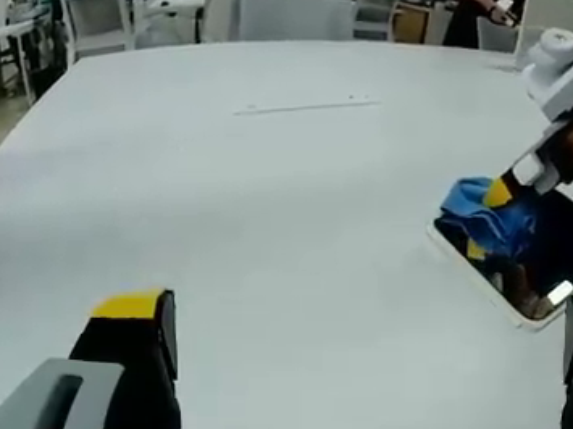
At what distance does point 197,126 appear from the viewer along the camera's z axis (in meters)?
0.577

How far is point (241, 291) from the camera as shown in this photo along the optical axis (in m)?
0.296

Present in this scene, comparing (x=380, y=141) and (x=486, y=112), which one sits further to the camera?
(x=486, y=112)

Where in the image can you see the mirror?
[562,247]

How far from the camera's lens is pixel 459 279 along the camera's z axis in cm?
29.2

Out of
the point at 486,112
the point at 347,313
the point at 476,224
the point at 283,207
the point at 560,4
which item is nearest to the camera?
the point at 347,313

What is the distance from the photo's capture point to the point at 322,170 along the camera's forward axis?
1.510ft

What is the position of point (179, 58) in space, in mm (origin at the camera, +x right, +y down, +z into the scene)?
(-383, -498, 1032)

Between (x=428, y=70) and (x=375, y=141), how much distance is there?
668mm

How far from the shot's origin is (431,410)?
19.6cm

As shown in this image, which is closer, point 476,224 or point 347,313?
point 347,313

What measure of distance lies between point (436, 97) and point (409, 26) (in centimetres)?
341.8

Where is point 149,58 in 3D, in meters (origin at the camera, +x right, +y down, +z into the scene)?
(-0.515, -0.515, 1.058)

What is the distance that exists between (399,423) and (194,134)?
1.648 feet

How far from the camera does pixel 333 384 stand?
0.223m

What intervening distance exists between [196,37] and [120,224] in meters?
2.537

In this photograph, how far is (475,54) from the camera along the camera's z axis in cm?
137.2

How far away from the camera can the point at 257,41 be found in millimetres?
1281
